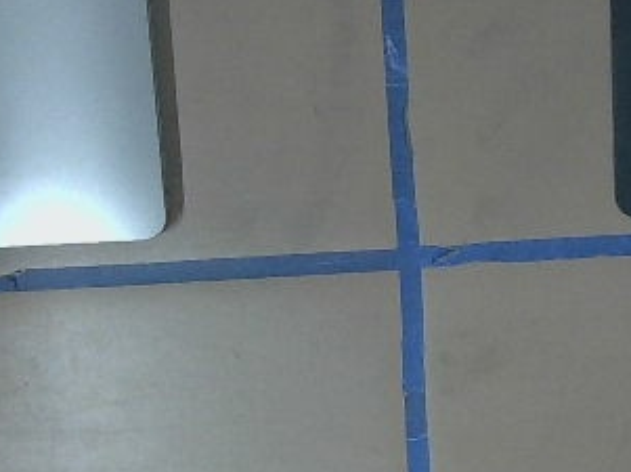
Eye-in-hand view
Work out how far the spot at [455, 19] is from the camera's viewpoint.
42.6 centimetres.
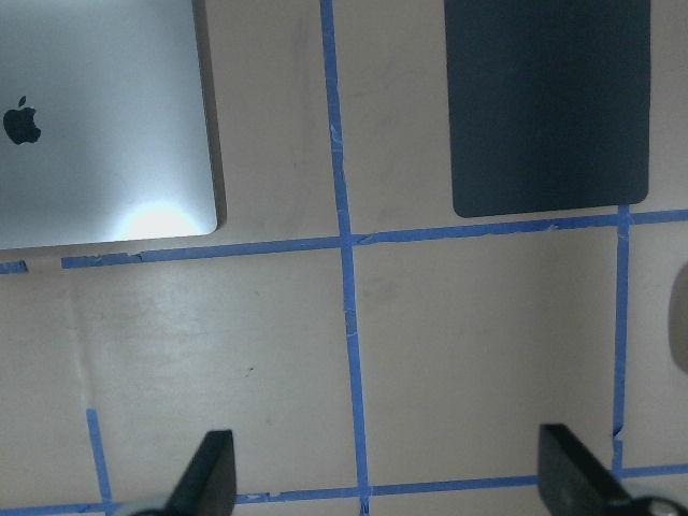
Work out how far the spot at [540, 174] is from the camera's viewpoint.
41.8 centimetres.
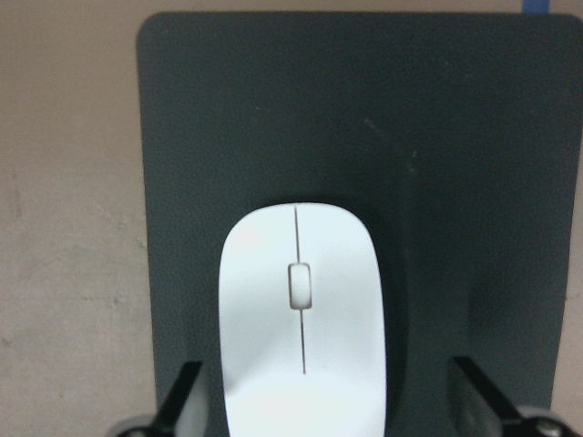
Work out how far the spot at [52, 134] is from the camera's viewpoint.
15.7 centimetres.
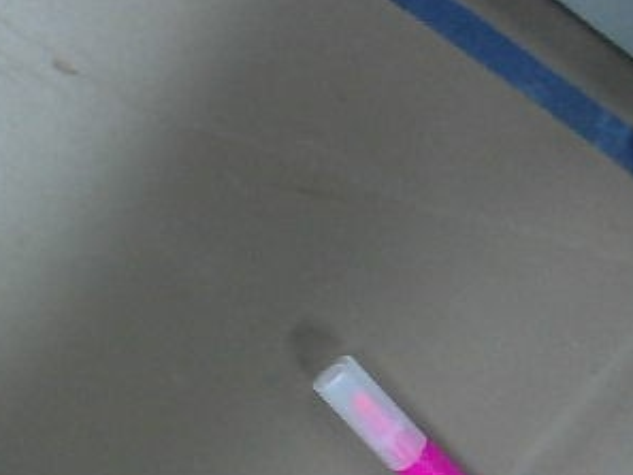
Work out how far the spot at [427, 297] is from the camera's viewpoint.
35.5 centimetres.
